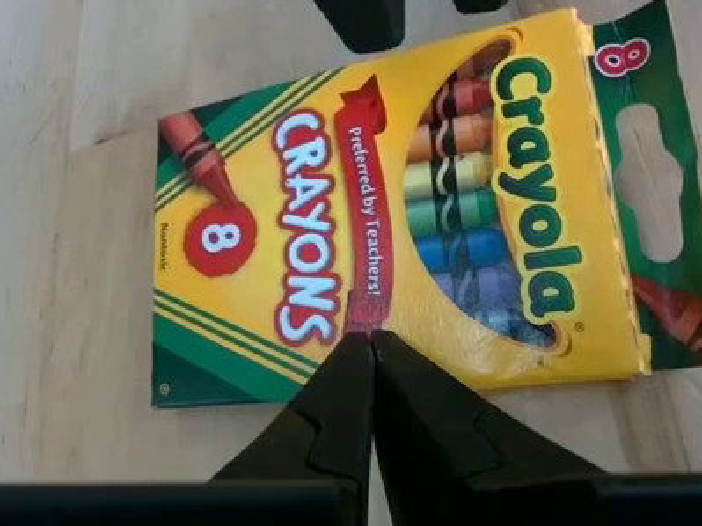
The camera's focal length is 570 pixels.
Along the viewing direction, how far away is the spot at <145, 270>?
about 0.132 m
If you stretched a string from the spot at <178, 417> straight to the spot at <117, 190>, how long would it be?
about 0.059 m
In this photo, does the spot at <178, 417> lie less than 0.07 m from the point the shot was taken from?
no
Distance of the spot at <398, 94> from the lens?
about 0.119 m
At what distance from the camera does the spot at <231, 139> appear?
about 0.129 m
If I drew a straight line from the spot at <231, 139> to the spot at <533, 273>, how long would it be?
about 0.071 m
How far does the spot at <421, 199> lie from the point of view of this shot?
about 0.111 m
